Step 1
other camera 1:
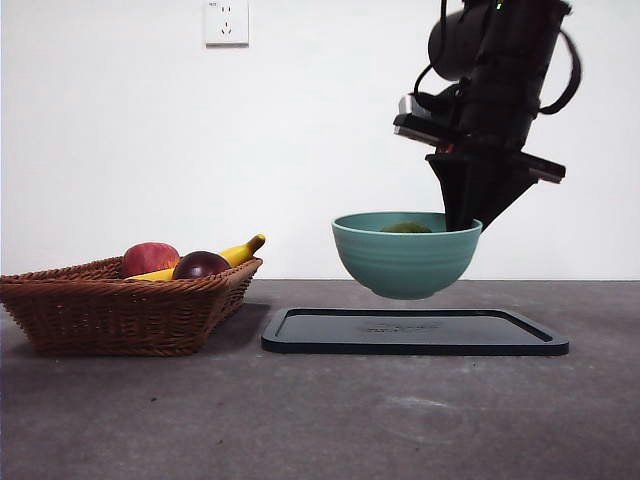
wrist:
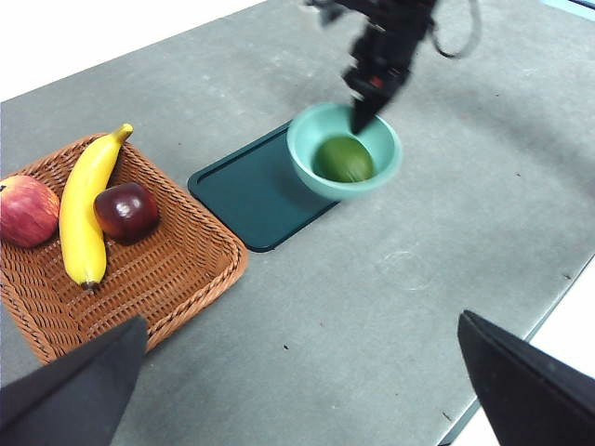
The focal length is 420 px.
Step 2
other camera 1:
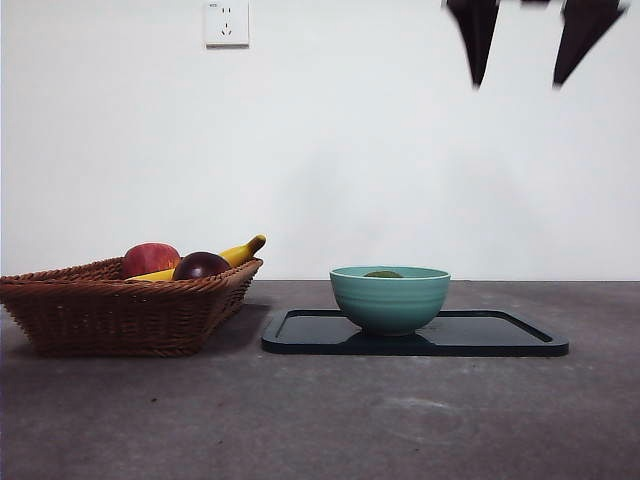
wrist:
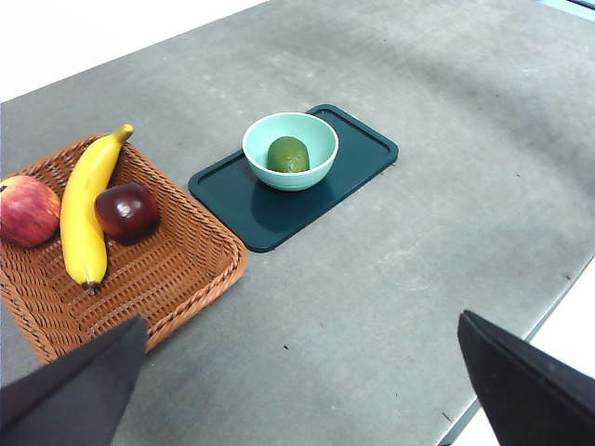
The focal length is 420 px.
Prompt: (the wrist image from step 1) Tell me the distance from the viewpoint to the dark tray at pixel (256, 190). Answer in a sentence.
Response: That's 21.1 inches.

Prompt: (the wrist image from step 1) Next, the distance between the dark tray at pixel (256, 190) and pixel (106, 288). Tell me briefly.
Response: 8.0 inches

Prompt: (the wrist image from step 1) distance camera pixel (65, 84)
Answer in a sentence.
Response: It's about 27.3 inches away.

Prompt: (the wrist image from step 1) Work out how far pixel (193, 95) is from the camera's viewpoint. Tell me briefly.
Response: 26.5 inches, roughly.

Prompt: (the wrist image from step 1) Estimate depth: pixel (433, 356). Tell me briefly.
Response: Estimated at 16.2 inches.

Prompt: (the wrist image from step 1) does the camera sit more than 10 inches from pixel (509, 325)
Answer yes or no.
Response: Yes

